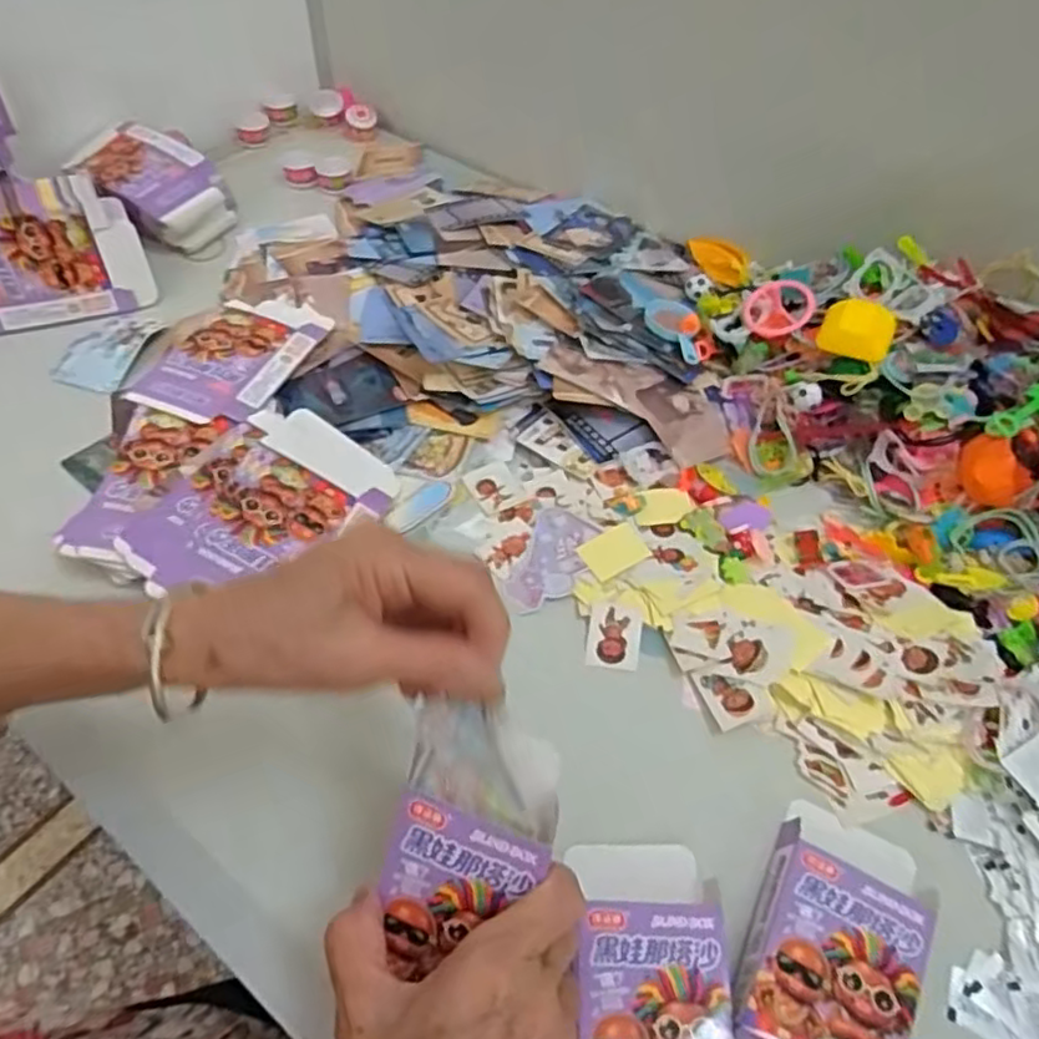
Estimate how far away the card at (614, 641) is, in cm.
45.2
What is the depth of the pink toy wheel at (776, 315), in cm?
56.0
